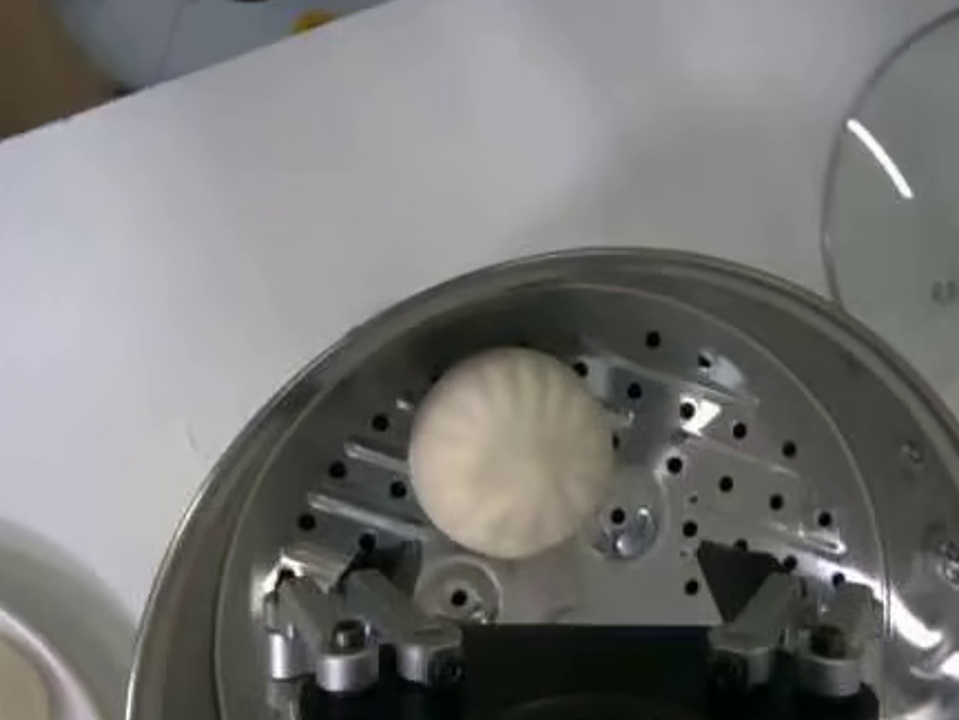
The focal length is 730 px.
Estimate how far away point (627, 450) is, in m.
0.302
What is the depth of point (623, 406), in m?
0.301
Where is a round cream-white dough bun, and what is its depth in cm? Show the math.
Location: (508, 450)
Endpoints: (437, 526), (581, 382)
Size in pixels = √((581 − 437)² + (526 − 382)²) = 204 px
Actual size ≈ 7.3 cm
Depth = focal length × actual size / size in pixels = 730 × 7.3 / 204 = 26.1 cm
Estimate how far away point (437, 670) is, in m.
0.150
